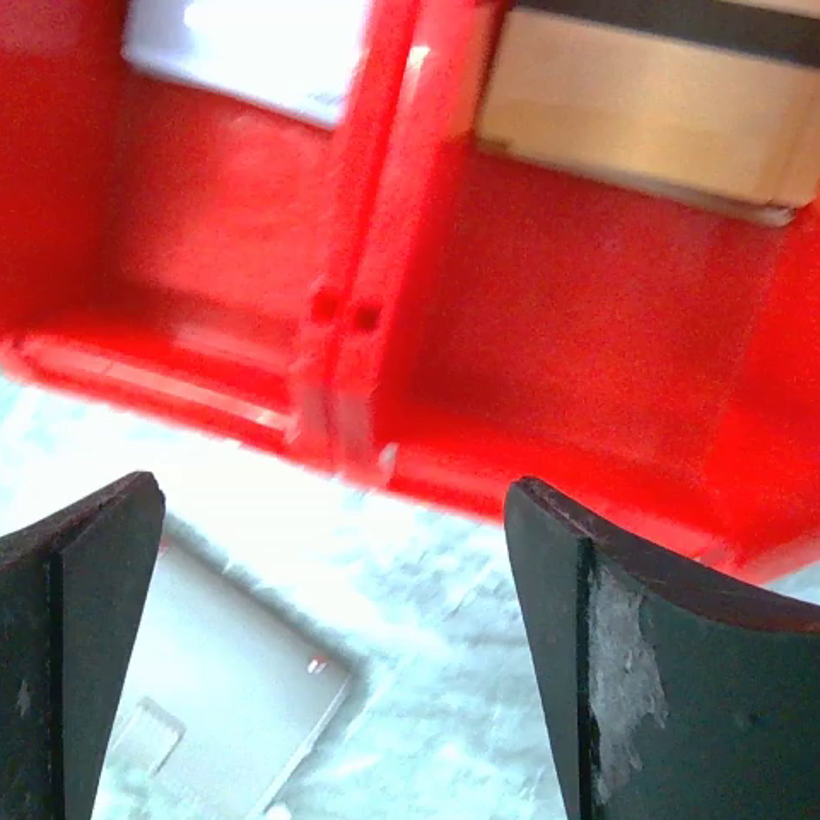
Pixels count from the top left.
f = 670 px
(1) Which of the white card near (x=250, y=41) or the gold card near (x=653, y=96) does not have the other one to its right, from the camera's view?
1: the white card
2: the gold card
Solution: 2
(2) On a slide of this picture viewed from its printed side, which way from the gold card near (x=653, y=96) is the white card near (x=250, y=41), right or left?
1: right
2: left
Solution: 2
